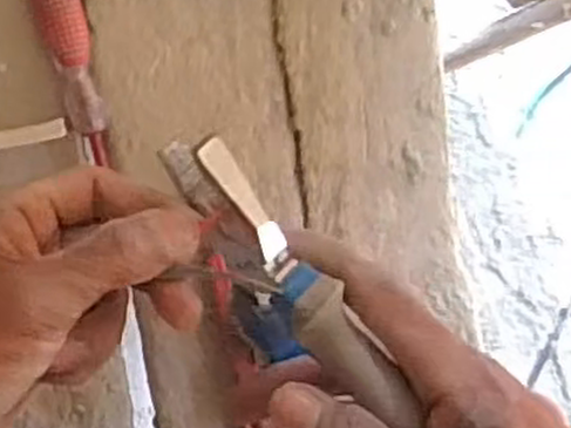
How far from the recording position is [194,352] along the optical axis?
1.477 feet

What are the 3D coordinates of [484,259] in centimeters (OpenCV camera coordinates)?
(35.4, 7.8, 173.5)

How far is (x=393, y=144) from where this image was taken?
456 millimetres

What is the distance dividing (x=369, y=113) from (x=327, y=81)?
0.027m

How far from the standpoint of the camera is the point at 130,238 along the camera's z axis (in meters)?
0.297

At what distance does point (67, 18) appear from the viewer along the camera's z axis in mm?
398

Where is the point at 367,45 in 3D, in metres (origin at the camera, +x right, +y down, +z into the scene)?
(0.039, -0.083, 0.444)

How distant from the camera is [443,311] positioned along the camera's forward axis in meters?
0.473

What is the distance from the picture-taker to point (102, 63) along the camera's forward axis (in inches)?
16.38

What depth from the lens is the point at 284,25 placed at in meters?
0.435

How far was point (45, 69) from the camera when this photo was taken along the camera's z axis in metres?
0.408

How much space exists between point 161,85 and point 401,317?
0.171 m

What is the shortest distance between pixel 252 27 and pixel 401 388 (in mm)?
191

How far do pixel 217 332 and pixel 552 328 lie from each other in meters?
1.433

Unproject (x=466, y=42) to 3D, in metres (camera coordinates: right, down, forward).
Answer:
(0.281, -0.277, 1.476)

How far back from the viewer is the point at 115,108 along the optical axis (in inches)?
16.53
